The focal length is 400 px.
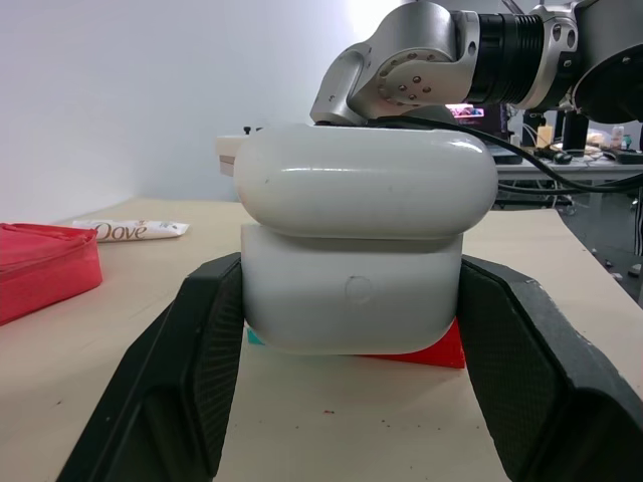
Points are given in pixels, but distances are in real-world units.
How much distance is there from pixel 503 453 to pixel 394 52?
229 millimetres

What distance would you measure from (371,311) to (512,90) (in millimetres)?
235

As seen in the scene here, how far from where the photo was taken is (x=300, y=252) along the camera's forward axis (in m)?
0.08

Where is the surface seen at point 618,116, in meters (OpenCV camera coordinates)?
(0.193, -0.080, 0.250)

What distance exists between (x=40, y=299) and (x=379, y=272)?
376mm

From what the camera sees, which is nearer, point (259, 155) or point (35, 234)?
point (259, 155)

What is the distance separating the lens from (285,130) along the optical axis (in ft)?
0.27

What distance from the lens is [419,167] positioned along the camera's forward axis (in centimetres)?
7.6

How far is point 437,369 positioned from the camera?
241 mm

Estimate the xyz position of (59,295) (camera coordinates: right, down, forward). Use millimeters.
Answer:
(-240, 51, 366)

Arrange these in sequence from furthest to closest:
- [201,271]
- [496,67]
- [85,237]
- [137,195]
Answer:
[137,195] > [85,237] > [496,67] > [201,271]

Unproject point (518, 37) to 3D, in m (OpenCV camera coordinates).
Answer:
(0.122, -0.124, 0.238)

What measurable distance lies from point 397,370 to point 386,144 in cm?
19.5

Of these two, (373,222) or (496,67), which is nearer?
(373,222)

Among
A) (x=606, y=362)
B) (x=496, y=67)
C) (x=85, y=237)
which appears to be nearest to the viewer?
(x=606, y=362)

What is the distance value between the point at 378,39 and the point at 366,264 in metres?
0.22

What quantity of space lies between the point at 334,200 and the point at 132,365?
0.146ft

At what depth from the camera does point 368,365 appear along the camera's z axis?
0.25 m

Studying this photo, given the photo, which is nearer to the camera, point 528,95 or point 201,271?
point 201,271

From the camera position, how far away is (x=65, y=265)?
0.37 metres

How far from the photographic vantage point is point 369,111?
10.88 inches

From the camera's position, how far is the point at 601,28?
0.738 feet

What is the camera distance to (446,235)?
0.269 feet
